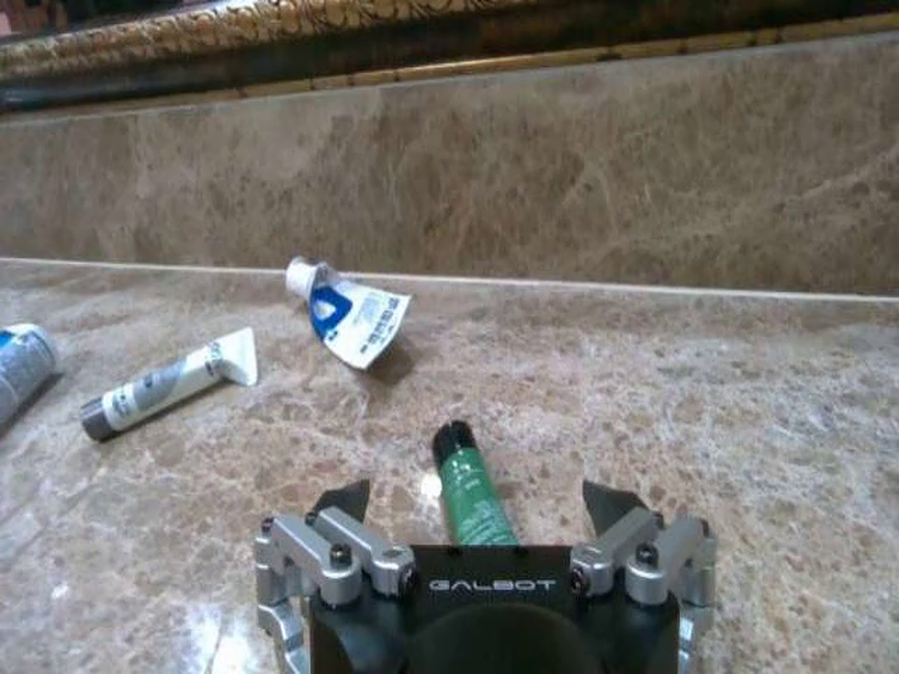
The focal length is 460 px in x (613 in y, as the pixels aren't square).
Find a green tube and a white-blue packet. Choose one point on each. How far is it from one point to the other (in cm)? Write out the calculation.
Green tube: pixel (469, 496), depth ≈ 21.4 cm
White-blue packet: pixel (351, 313), depth ≈ 36.6 cm
Difference across the image ≈ 11.4 cm
Depth difference = 36.6 - 21.4 = 15.2 cm
Total distance = √(difference across the image² + depth difference²) = √(11.4² + 15.2²) = 19.0 cm
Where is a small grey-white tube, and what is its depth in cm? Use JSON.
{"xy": [166, 384], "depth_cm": 31.8}
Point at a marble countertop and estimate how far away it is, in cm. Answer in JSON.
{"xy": [729, 421], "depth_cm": 25.2}
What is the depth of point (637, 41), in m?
0.288
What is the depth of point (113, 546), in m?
0.252
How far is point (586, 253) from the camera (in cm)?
35.3
